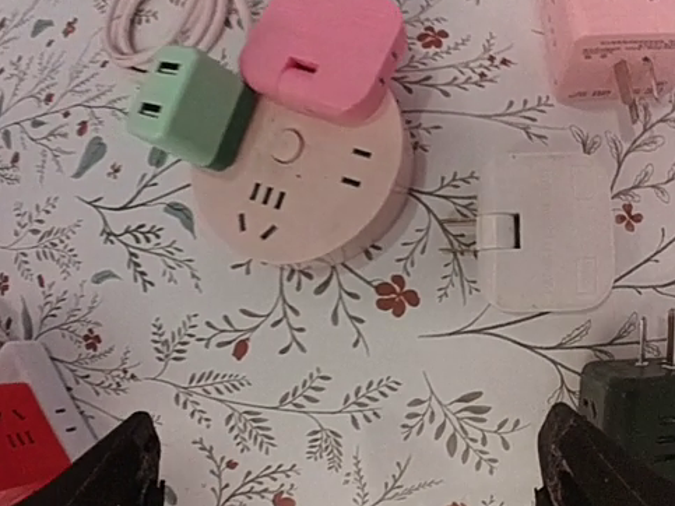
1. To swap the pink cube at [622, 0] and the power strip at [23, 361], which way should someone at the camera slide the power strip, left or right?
Right.
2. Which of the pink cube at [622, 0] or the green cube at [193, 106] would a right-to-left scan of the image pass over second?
The green cube.
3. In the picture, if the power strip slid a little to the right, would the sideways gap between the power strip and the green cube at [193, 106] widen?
No.
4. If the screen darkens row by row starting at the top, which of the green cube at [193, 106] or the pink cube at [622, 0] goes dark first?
The pink cube.
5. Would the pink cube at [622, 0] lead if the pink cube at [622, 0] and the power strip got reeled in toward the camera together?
Yes.
